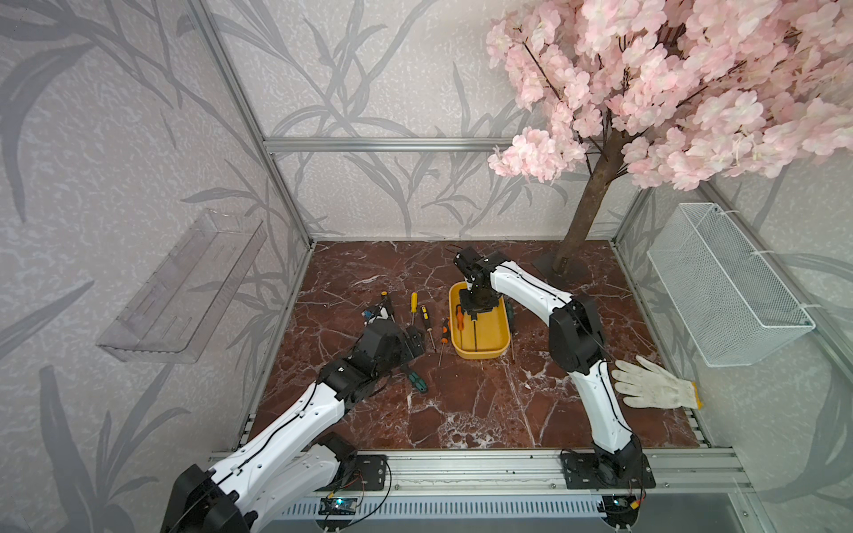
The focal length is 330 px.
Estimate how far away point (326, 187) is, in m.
1.088
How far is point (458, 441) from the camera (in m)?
0.797
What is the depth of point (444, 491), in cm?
73.0
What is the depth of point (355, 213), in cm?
118.0
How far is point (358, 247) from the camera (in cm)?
121.1
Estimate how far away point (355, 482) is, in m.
0.704
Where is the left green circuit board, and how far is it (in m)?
(333, 506), 0.716 m
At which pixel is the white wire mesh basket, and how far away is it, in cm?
(728, 296), 64.3 cm
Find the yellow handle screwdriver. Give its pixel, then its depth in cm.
(414, 298), 104.5 cm
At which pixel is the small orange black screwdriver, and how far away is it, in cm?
(446, 324), 98.2 cm
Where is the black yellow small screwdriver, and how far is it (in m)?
(426, 314), 1.002 m
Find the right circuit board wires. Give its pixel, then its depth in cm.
(621, 511), 73.0 cm
